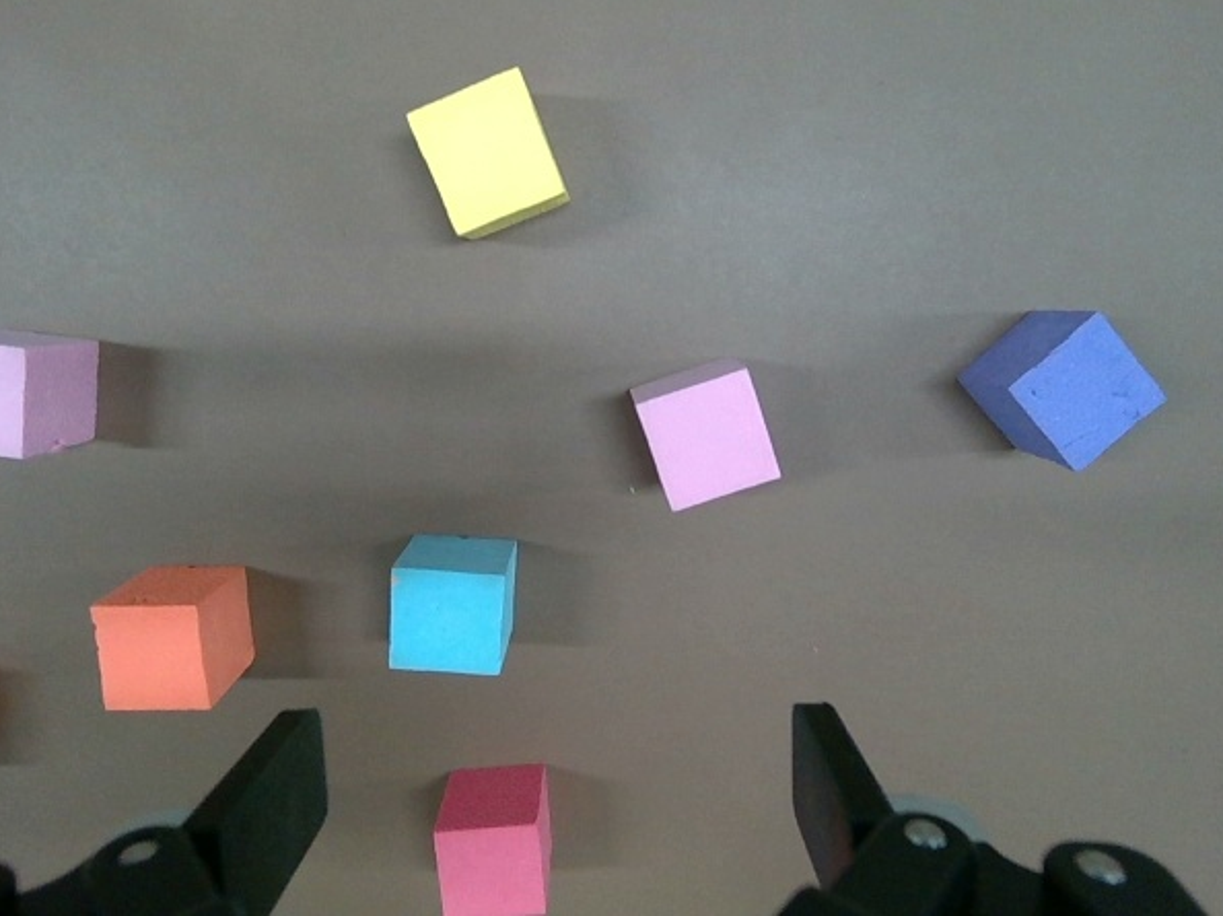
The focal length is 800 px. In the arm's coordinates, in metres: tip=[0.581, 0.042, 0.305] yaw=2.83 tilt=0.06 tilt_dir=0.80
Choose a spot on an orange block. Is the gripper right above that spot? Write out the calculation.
Orange block: pixel (176, 639)
Going straight down, the gripper lands at: (602, 438)
Error right in the image ≈ -0.230 m
Error up in the image ≈ -0.098 m
Image right, in the arm's axes = (cos(yaw), sin(yaw)) = (cos(2.83), sin(2.83)) = (-0.952, 0.307)
Image up, in the arm's axes = (-sin(yaw), cos(yaw)) = (-0.307, -0.952)
Move = error right × image right + error up × image up = -0.230 × (-0.952, 0.307) + (-0.098) × (-0.307, -0.952) = (0.249, 0.023) m
Goal = tip + move = (0.581, 0.042) + (0.249, 0.023) = (0.830, 0.065) m
Length of the move = √(0.249² + 0.023²) = 0.250 m
Lined up (within 0.02 m)? 0.250 ≥ 0.02, so no
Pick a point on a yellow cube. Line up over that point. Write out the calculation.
Yellow cube: pixel (480, 138)
Going straight down, the gripper lands at: (602, 438)
Error right in the image ≈ -0.054 m
Error up in the image ≈ 0.159 m
Image right, in the arm's axes = (cos(yaw), sin(yaw)) = (cos(2.83), sin(2.83)) = (-0.952, 0.307)
Image up, in the arm's axes = (-sin(yaw), cos(yaw)) = (-0.307, -0.952)
Move = error right × image right + error up × image up = -0.054 × (-0.952, 0.307) + 0.159 × (-0.307, -0.952) = (0.003, -0.168) m
Goal = tip + move = (0.581, 0.042) + (0.003, -0.168) = (0.584, -0.126) m
Length of the move = √(0.003² + (-0.168)²) = 0.168 m
Lined up to begin with (within 0.02 m)? 0.168 ≥ 0.02, so no
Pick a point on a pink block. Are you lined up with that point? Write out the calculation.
Pink block: pixel (701, 416)
Going straight down, the gripper lands at: (602, 438)
Error right in the image ≈ 0.053 m
Error up in the image ≈ 0.022 m
Image right, in the arm's axes = (cos(yaw), sin(yaw)) = (cos(2.83), sin(2.83)) = (-0.952, 0.307)
Image up, in the arm's axes = (-sin(yaw), cos(yaw)) = (-0.307, -0.952)
Move = error right × image right + error up × image up = 0.053 × (-0.952, 0.307) + 0.022 × (-0.307, -0.952) = (-0.057, -0.005) m
Goal = tip + move = (0.581, 0.042) + (-0.057, -0.005) = (0.524, 0.037) m
Length of the move = √((-0.057)² + (-0.005)²) = 0.057 m
Lined up (within 0.02 m)? 0.057 ≥ 0.02, so no
